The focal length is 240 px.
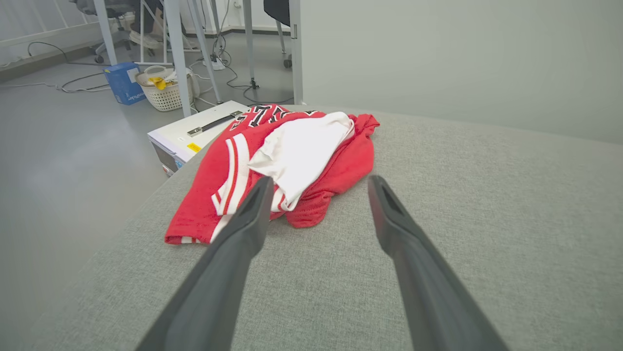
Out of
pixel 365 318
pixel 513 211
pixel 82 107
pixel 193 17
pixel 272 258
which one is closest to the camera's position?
pixel 365 318

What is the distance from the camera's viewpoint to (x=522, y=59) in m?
0.466

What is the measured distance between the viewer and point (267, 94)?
1264 mm

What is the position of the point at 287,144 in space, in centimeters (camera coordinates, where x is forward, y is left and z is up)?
(22.9, 2.3, 2.2)

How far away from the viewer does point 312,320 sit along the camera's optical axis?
0.525 ft

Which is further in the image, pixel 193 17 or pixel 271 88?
pixel 271 88

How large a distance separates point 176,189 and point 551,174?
1.420 feet

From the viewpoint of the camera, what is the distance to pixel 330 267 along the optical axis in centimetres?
18.6

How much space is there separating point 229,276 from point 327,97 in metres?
0.635

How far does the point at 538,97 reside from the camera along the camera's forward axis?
492 mm

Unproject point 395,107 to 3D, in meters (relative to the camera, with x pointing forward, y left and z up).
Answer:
(0.611, -0.218, 0.155)

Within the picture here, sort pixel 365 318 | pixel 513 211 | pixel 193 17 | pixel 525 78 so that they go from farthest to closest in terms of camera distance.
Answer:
pixel 193 17, pixel 525 78, pixel 513 211, pixel 365 318

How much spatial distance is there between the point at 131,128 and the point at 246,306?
1184mm

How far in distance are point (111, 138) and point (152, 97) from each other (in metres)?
0.242

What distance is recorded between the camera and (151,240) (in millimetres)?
210

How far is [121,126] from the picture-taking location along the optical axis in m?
1.043

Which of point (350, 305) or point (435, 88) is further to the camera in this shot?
point (435, 88)

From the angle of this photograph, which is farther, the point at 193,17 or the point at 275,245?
the point at 193,17

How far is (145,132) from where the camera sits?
100.1 cm

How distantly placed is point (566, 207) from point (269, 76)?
150.2 cm

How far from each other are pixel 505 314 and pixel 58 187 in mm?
1154

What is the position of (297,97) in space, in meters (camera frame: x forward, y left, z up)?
(0.692, 0.041, 0.203)

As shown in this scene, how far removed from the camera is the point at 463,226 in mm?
211
